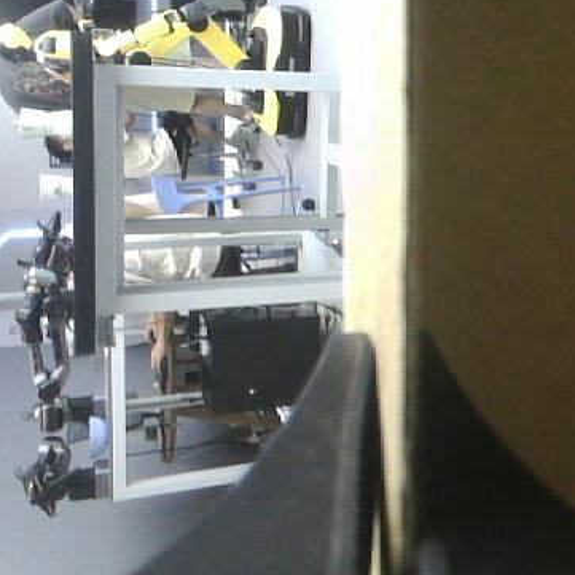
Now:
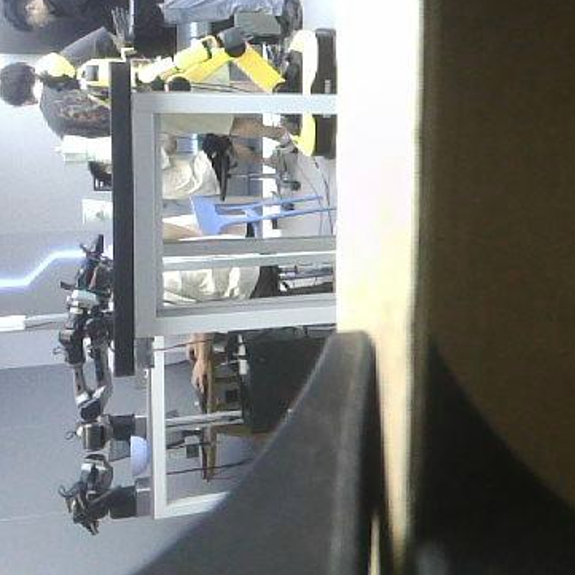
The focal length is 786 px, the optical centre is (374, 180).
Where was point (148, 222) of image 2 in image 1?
[110, 199]
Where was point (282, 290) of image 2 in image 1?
[244, 271]
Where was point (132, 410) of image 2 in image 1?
[91, 391]
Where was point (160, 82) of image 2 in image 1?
[120, 55]
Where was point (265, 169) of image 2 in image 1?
[226, 148]
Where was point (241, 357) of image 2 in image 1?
[202, 338]
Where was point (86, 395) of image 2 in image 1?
[44, 376]
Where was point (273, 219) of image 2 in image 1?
[234, 198]
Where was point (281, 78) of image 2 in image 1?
[244, 55]
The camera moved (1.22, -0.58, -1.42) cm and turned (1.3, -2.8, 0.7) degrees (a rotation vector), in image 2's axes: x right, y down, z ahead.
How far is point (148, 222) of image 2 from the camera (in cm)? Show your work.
In image 1: (110, 199)
Lens distortion: small
Corrected for the turn = (110, 199) rotated by (-1.3, 2.8, -0.7) degrees = (152, 219)
Parallax in x = 152 − 148 = 4 px, too small to triangulate
Depth ≈ 181.6 cm
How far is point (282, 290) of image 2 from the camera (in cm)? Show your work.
In image 1: (244, 271)
Lens distortion: small
Corrected for the turn = (244, 271) rotated by (-1.3, 2.8, -0.7) degrees = (284, 290)
Parallax in x = 284 − 282 = 2 px, too small to triangulate
Depth ≈ 341.5 cm
